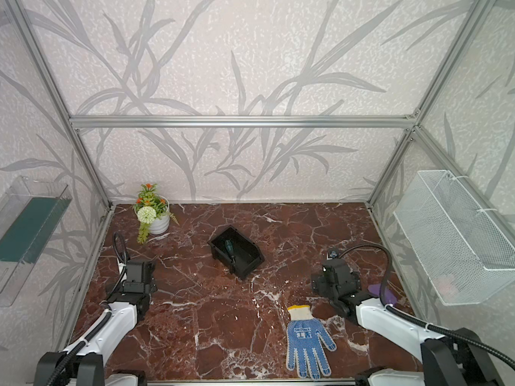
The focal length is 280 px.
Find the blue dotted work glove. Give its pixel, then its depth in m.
(306, 335), 0.861 m
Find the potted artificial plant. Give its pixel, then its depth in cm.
(151, 209), 99.0 cm
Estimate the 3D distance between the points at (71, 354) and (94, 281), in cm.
59.0
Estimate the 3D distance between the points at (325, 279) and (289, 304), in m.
0.240
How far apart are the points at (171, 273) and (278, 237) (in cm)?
44.1
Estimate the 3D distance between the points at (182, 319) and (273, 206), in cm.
61.7
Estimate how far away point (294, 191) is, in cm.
124.3
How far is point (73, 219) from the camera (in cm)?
103.0
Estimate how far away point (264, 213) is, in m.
1.199
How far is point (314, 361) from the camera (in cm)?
81.6
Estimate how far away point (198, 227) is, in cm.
115.7
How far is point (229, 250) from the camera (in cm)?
104.6
